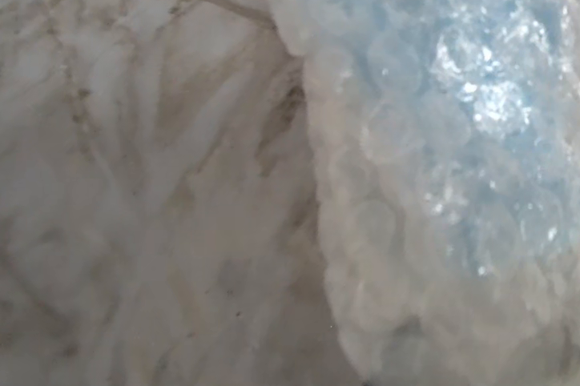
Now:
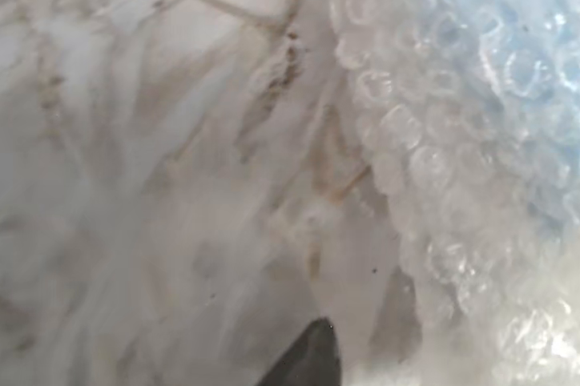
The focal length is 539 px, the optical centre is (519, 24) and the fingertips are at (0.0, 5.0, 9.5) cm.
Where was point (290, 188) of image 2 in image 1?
[312, 205]
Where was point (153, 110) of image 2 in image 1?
[173, 121]
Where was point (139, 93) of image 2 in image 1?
[160, 104]
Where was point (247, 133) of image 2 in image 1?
[267, 145]
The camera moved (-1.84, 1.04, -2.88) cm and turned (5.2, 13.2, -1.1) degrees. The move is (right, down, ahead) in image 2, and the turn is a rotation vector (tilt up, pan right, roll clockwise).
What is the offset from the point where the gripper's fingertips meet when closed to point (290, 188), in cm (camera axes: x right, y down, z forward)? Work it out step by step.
Same point in image 1: (312, 205)
Lens distortion: small
With the camera's turn undone = (312, 205) rotated by (-5.2, -13.2, 1.1) degrees = (136, 284)
Shift in x = 136 - 290 = -154 px
Pixels from centre = 136 - 519 = -383 px
Depth = (focal length × move right - pixels from centre × move ahead) / shift = (539 × (-1.84) - (-383) × (-2.88)) / (-154) = (-991.76 - 1103.04) / (-154) = -2094.8 / (-154) = 13.6 cm
Right of the camera ≈ -5.8 cm
Down from the camera ≈ 3.9 cm
Offset = (right, down, depth) - fingertips = (-5.8, 3.9, 13.6) - (0.0, 5.0, 9.5) = (-5.8, -1.1, 4.1) cm
Would closing now pinch that exact spot? no
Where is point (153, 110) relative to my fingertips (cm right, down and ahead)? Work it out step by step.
Same point in image 1: (173, 121)
Lens distortion: small
With the camera's turn undone = (173, 121) rotated by (-5.2, -13.2, 1.1) degrees = (-52, 190)
Shift in x = -52 - 153 = -205 px
Pixels from centre = -52 - 519 = -571 px
Depth = (focal length × move right - pixels from centre × move ahead) / shift = (539 × (-1.84) - (-571) × (-2.88)) / (-205) = (-991.76 - 1644.48) / (-205) = -2636.24 / (-205) = 12.9 cm
Right of the camera = (x - centre x) × depth / focal length = (153 - 519) × 12.9 / 539 = -8.8 cm
Down from the camera = (y - centre y) × depth / focal length = (110 - 24) × 12.9 / 539 = 2.1 cm
Offset = (right, down, depth) - fingertips = (-8.8, 2.1, 12.9) - (0.0, 5.0, 9.5) = (-8.8, -2.9, 3.4) cm
Would closing now pinch that exact spot? no
